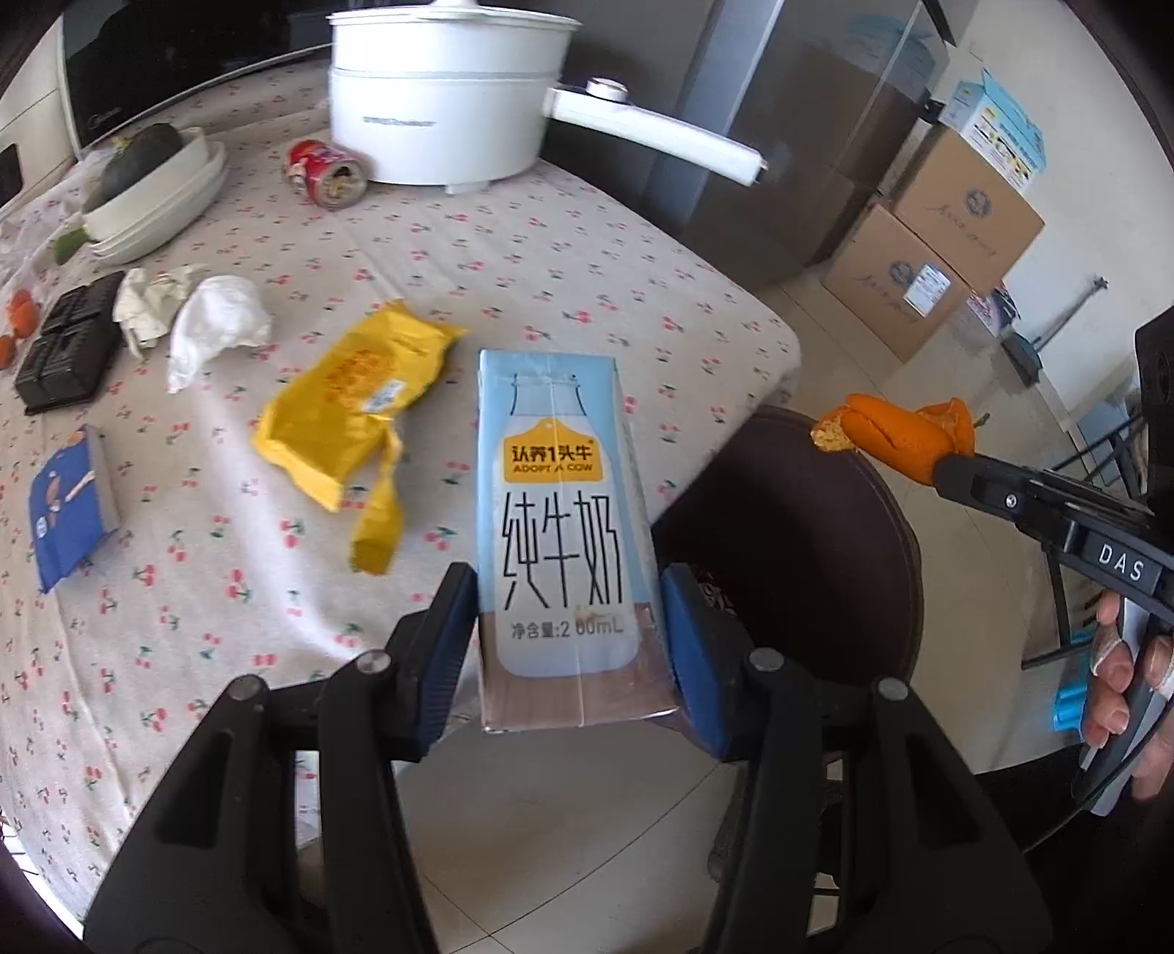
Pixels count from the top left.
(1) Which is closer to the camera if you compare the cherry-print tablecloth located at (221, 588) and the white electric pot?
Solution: The cherry-print tablecloth
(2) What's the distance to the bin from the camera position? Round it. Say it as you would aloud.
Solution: Sixteen inches
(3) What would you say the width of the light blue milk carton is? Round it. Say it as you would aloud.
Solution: Two inches
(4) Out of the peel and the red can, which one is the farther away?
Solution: The red can
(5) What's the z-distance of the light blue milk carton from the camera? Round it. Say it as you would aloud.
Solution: Four inches
